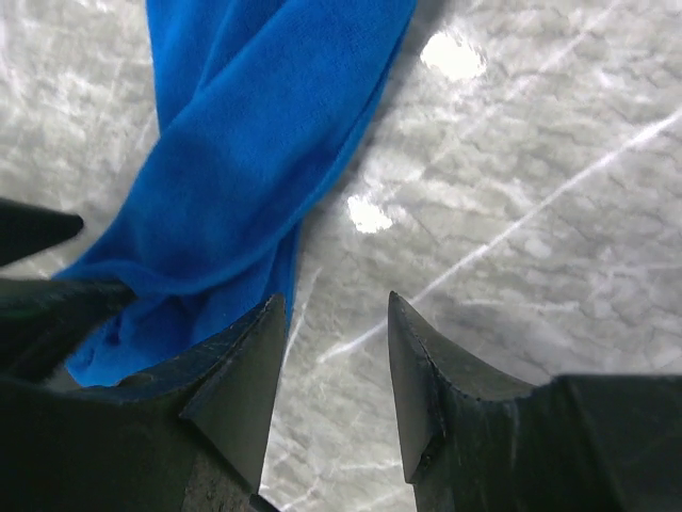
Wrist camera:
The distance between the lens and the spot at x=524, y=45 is 14.8 centimeters.
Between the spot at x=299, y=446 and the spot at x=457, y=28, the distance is 21.3 centimeters.
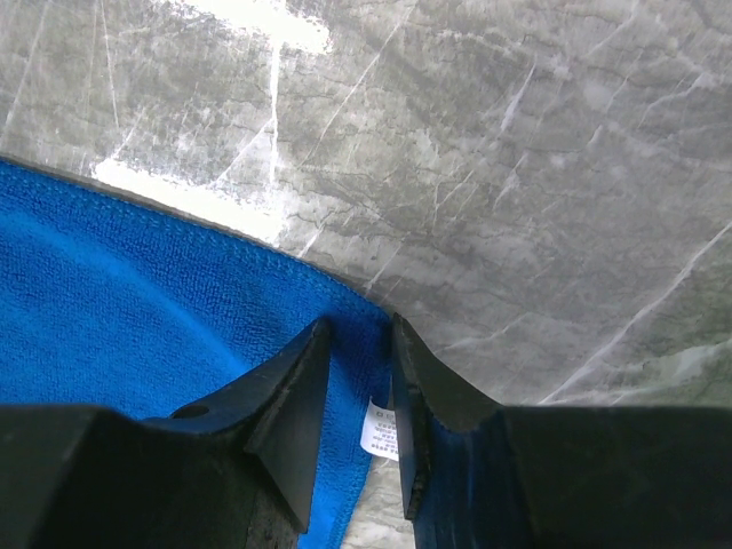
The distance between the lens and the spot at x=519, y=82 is 11.8 centimeters.
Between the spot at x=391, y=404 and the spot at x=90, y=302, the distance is 11.1 centimeters.
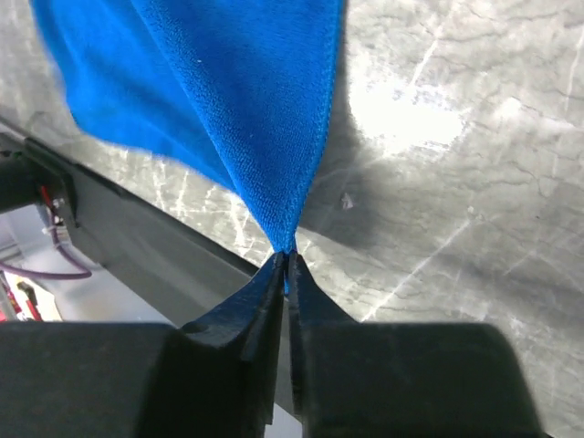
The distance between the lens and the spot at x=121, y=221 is 35.0 centimeters.
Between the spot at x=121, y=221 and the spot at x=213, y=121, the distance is 22.7 centimeters.
